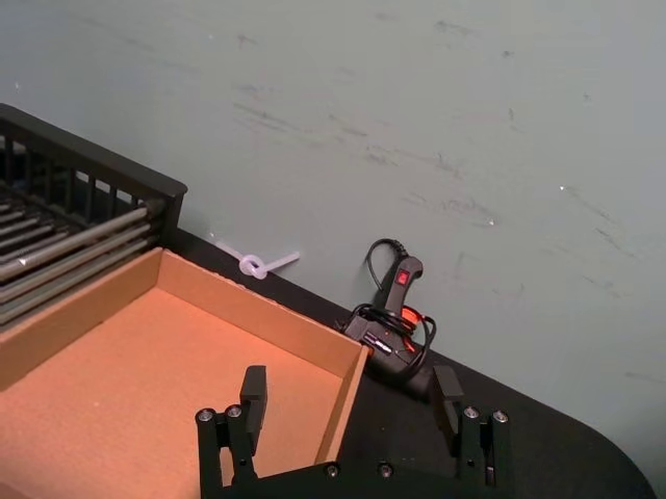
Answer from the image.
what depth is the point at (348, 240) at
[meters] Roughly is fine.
0.42 meters

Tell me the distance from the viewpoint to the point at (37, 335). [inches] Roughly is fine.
10 inches

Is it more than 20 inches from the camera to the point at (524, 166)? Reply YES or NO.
NO

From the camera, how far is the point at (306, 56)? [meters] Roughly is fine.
0.37 meters

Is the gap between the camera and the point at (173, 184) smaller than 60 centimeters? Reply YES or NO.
YES

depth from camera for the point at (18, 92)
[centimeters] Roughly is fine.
49 centimeters

